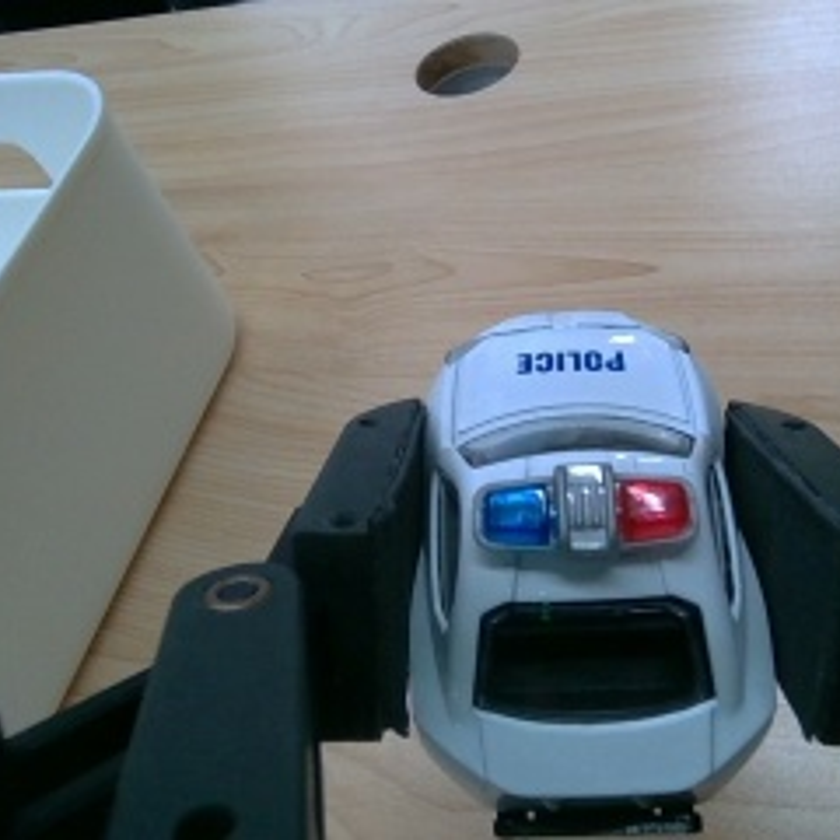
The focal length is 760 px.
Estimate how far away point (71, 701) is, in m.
0.21
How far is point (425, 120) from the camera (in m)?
0.34
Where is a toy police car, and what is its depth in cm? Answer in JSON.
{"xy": [589, 656], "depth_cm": 8.0}
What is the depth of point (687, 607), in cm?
8.0
